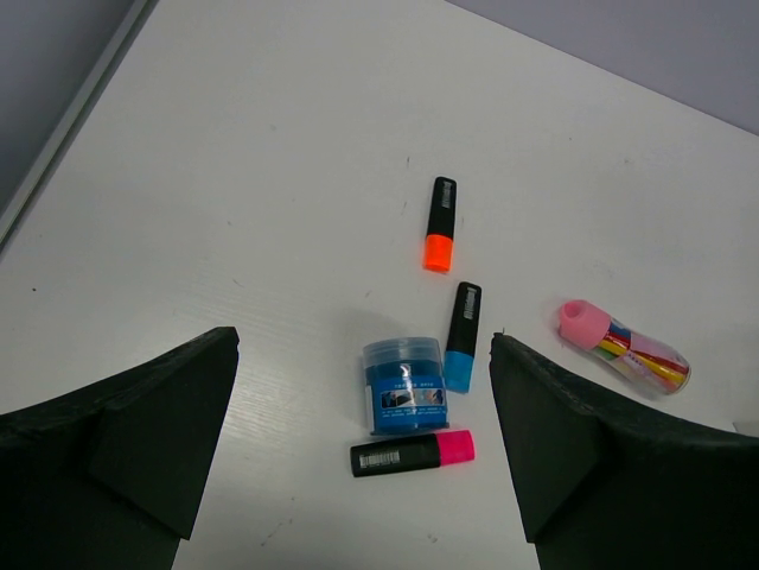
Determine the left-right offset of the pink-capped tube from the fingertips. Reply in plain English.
0.236 m to the right or so.
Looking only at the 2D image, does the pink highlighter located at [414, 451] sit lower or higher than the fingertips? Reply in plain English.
The pink highlighter located at [414, 451] is lower in the 2D image.
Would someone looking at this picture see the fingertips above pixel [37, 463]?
Yes.
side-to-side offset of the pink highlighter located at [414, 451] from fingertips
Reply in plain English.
It's 0.034 m to the right.
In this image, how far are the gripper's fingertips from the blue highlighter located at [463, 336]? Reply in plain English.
roughly 0.290 m
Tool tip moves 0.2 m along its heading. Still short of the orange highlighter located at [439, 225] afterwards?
yes
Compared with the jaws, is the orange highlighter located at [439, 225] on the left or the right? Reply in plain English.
I'm going with right.
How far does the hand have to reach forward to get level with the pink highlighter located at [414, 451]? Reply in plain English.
That'd be 0.057 m.
